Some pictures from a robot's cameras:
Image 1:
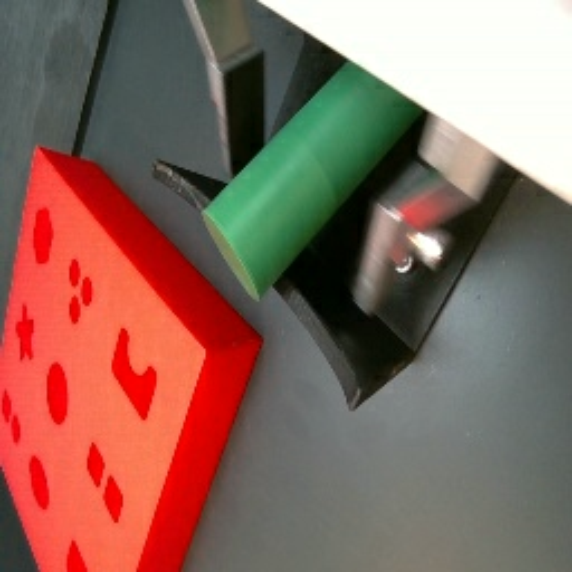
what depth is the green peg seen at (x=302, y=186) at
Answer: About 0.122 m.
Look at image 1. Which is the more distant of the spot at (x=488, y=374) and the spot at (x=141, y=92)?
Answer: The spot at (x=141, y=92).
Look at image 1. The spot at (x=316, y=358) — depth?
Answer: About 0.198 m.
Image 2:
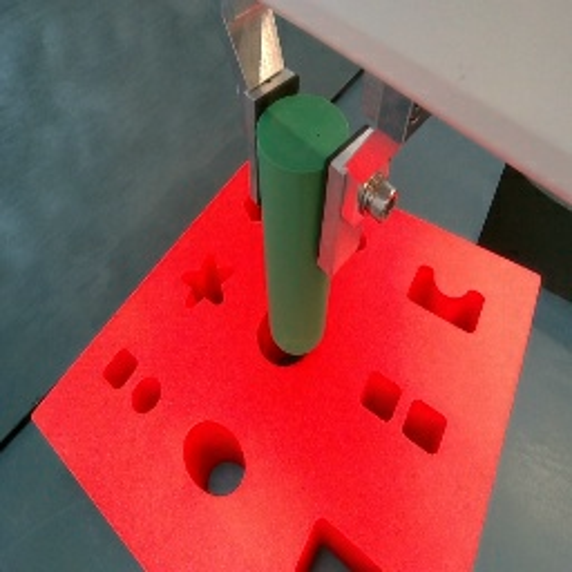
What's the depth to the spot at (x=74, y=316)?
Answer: About 0.277 m.
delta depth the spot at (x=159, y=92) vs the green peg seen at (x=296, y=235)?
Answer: About 0.190 m.
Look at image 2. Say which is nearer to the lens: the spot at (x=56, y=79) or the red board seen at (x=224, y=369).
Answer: The red board seen at (x=224, y=369).
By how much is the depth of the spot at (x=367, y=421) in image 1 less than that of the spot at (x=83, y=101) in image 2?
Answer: 0.106 m.
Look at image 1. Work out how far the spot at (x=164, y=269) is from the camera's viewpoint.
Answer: About 0.226 m.
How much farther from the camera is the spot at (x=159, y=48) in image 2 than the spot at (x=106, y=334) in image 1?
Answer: 0.093 m.
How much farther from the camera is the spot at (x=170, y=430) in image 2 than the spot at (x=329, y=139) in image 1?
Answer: 0.070 m.
